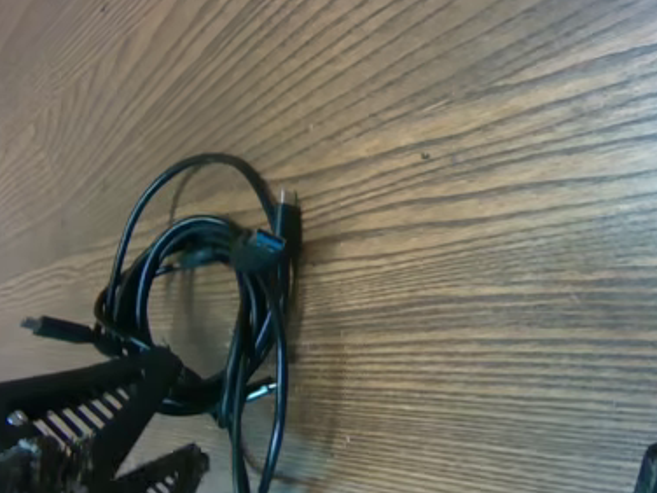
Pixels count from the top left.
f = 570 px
camera-to-spot at pixel (x=177, y=394) distance - 0.302 m.
the spot at pixel (x=601, y=450) z-depth - 0.181 m.
farther from viewpoint the spot at pixel (x=486, y=93) vs the spot at pixel (x=418, y=479) - The spot at pixel (x=418, y=479).
depth at the spot at pixel (x=53, y=361) - 0.533 m.
the spot at pixel (x=268, y=430) minus the spot at pixel (x=474, y=388) depth - 0.095 m.
straight-line distance the spot at pixel (x=418, y=479) to the spot at pixel (x=177, y=394) - 0.136 m.
